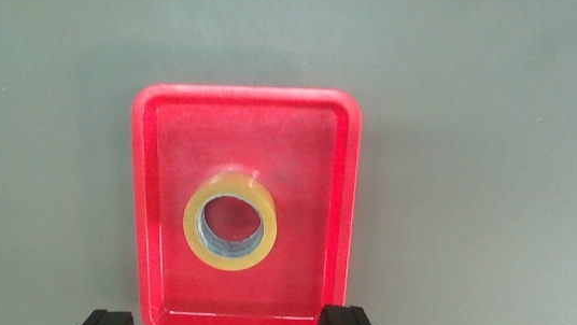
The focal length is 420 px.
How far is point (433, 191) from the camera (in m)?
0.523
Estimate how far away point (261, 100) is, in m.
0.487
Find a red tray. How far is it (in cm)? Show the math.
Location: (289, 139)
Endpoints: (137, 212), (351, 218)
Apparent size = sqrt((351 - 137)^2 + (218 - 212)^2) = 214 px
Physical size ≈ 26.3 cm
Depth = focal length * physical size / apparent size = 420 * 26.3 / 214 = 51.6 cm
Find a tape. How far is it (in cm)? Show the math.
Location: (226, 255)
Endpoints: (229, 171), (229, 270)
Apparent size = 270 - 171 = 99 px
Physical size ≈ 12.0 cm
Depth = focal length * physical size / apparent size = 420 * 12.0 / 99 = 50.9 cm
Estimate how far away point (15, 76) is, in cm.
50.6
